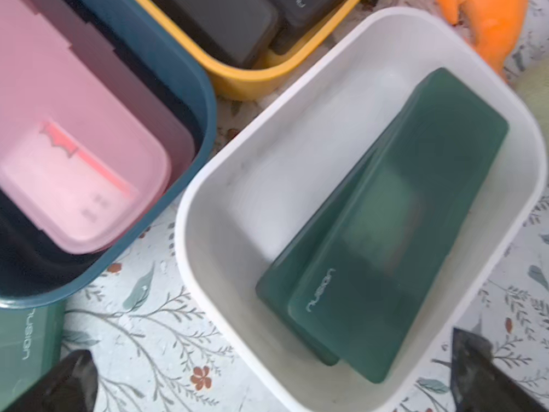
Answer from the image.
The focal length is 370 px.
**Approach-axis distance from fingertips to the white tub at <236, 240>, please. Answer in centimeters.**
~15.2 cm

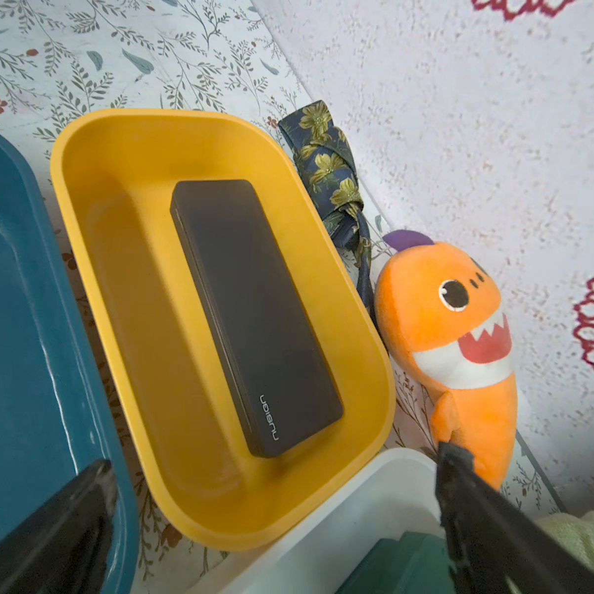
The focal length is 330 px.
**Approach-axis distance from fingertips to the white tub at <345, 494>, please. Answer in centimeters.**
~5.3 cm

